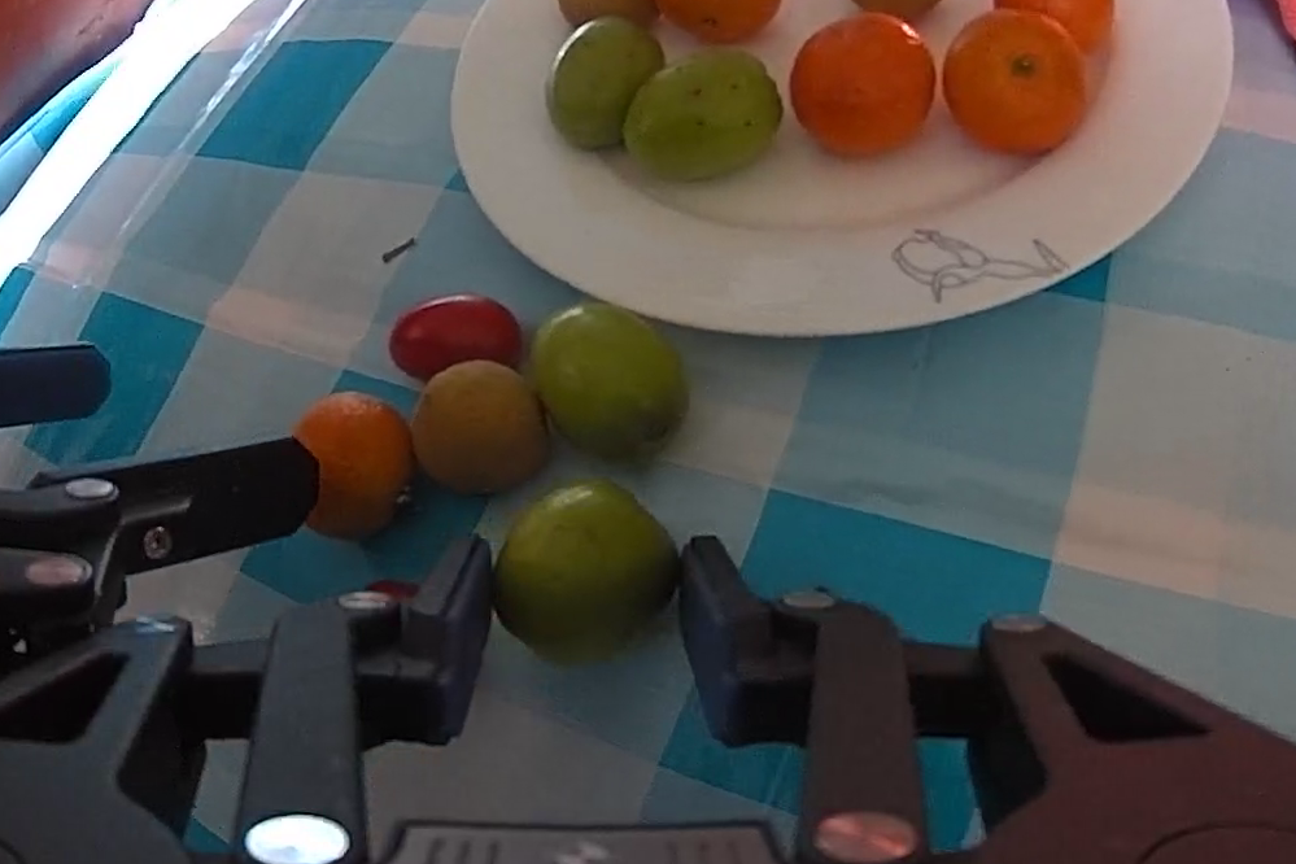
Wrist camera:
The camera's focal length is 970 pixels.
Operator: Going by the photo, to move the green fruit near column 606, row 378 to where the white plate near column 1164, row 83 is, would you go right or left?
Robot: right
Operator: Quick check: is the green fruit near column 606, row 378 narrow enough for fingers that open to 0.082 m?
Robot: Yes.
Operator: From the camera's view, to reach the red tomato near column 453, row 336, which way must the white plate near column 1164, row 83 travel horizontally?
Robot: left
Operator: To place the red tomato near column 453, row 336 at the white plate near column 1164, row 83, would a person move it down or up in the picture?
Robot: up
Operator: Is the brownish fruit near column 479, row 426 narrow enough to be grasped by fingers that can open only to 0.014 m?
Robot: No.
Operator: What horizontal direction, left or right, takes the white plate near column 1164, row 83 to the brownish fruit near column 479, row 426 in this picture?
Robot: left
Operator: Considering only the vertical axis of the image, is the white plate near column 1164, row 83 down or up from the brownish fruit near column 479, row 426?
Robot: up
